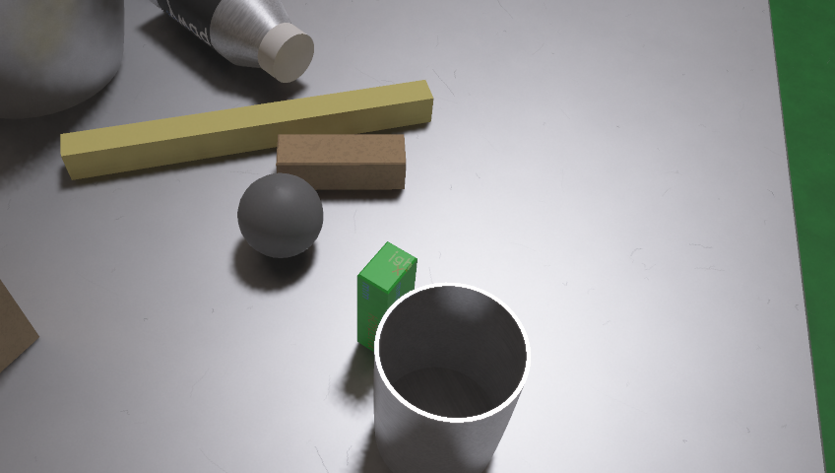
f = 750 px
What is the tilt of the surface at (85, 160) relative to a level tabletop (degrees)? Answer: 90
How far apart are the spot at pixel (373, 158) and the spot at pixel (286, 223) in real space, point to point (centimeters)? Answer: 7
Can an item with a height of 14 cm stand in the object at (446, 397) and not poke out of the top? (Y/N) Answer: N
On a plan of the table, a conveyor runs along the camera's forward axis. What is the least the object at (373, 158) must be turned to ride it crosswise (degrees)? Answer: 4
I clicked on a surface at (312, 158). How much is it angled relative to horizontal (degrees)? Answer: 2
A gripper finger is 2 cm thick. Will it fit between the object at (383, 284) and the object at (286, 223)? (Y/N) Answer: Y
